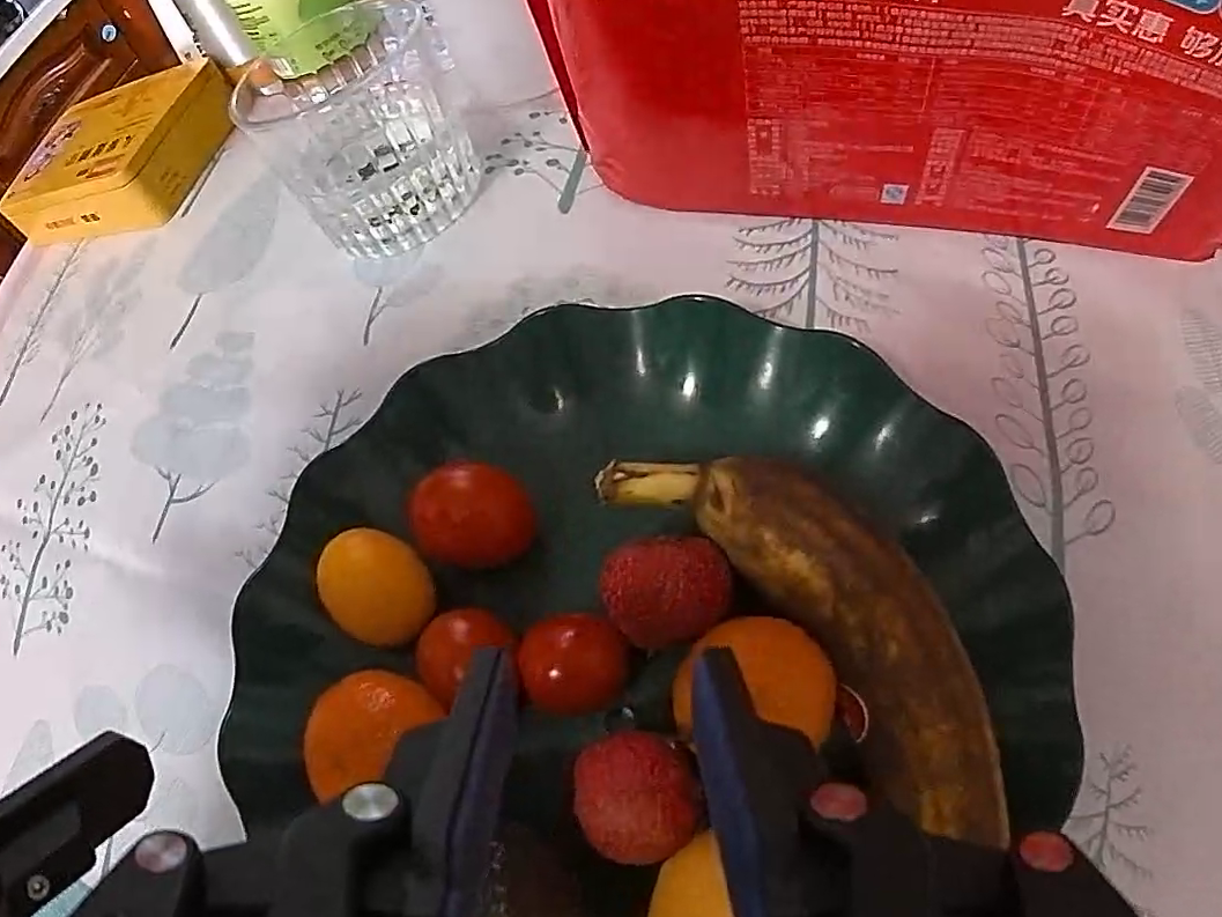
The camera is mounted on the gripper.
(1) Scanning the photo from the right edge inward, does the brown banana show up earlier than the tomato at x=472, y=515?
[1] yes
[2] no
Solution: 1
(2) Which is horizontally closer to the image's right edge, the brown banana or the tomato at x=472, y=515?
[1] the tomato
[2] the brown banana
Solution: 2
